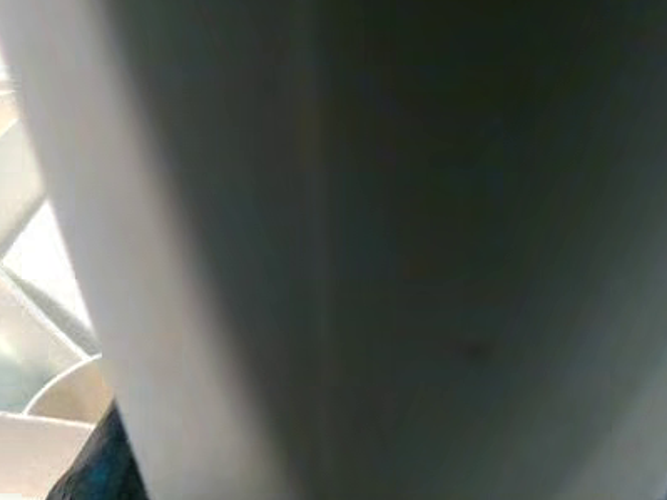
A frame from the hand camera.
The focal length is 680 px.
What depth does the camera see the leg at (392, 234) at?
0.049 m.
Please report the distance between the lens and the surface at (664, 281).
0.071 m.
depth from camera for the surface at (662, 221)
0.066 m.
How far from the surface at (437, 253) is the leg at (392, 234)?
0.004 m.
